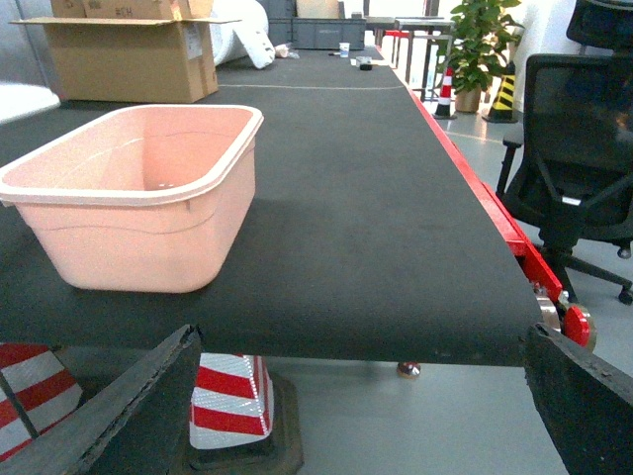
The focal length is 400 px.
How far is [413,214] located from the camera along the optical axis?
0.65 m

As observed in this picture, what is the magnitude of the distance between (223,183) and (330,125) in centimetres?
73.2

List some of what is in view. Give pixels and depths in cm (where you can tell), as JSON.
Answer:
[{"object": "box", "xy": [138, 228], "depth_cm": 39.8}, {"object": "black office chair", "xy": [584, 168]}, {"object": "potted plant", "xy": [480, 40]}]

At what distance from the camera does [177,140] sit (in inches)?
25.55

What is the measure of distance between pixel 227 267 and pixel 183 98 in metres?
1.02

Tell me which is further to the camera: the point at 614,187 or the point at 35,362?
the point at 614,187

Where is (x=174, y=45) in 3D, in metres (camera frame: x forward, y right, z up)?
(1.230, -0.464, 0.629)

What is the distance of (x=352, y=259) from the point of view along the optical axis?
0.54m

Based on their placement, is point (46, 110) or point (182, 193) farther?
point (46, 110)

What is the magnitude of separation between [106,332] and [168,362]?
1.477 ft

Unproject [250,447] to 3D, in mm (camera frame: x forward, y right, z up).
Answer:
(1058, -194, -541)

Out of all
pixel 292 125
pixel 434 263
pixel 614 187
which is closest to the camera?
pixel 434 263

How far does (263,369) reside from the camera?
1.10m

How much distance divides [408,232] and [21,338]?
20.84 inches

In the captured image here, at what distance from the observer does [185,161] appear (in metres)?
0.67

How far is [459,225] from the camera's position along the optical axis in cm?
62.2

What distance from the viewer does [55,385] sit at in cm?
106.0

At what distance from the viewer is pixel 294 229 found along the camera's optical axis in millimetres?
607
